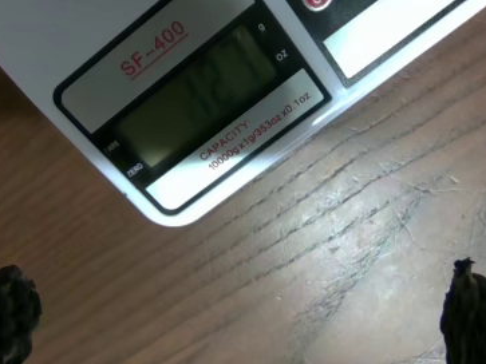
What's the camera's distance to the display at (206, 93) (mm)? approx. 136 mm
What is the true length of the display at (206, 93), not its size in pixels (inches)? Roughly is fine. approx. 2 in
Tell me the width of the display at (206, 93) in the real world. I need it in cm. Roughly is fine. approx. 2 cm
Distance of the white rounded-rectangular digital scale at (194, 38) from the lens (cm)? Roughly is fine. approx. 13 cm
